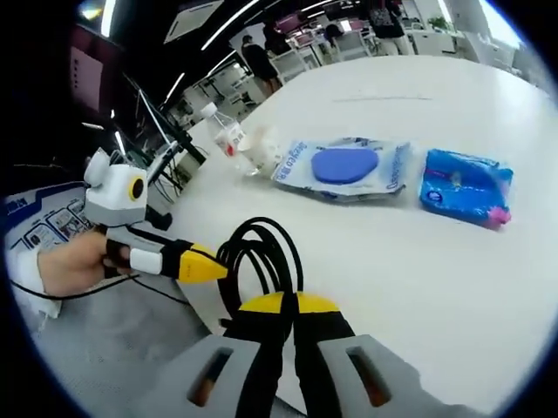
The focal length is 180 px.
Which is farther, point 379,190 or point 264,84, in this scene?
point 264,84

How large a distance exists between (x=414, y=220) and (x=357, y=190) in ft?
0.265

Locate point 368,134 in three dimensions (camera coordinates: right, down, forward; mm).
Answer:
(145, -140, 288)

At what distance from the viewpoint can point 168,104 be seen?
392.9 cm

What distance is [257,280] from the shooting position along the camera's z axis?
0.228 meters

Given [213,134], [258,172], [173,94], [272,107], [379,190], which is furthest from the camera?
[173,94]

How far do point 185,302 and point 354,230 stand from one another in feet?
1.032

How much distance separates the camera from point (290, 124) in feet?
1.506

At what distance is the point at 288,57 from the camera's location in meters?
2.114

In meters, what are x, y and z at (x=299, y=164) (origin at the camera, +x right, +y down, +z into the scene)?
(0.021, -0.084, 0.314)

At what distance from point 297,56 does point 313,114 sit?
274.0cm

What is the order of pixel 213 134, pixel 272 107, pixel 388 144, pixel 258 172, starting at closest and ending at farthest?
1. pixel 388 144
2. pixel 213 134
3. pixel 258 172
4. pixel 272 107

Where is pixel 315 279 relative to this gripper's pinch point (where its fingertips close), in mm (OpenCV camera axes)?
(19, 20, 66)

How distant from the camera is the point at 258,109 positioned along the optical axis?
0.749m

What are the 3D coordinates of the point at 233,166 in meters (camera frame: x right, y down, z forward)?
(-0.148, -0.125, 0.477)

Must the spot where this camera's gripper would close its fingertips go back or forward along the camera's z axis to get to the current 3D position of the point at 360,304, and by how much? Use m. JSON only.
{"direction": "forward", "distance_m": 0.026}

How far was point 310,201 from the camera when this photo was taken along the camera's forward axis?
0.868 ft

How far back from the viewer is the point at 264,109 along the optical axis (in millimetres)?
699

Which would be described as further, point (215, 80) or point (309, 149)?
point (215, 80)

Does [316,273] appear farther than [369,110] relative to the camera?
No

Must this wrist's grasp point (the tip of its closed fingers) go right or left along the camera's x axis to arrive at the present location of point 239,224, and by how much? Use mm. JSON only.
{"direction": "left", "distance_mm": 96}

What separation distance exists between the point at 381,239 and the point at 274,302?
0.466ft

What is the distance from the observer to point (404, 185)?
170mm

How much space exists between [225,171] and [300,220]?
1.074 ft

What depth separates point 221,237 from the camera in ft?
1.051

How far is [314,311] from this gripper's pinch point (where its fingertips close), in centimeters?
4.4

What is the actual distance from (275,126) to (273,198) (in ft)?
0.992
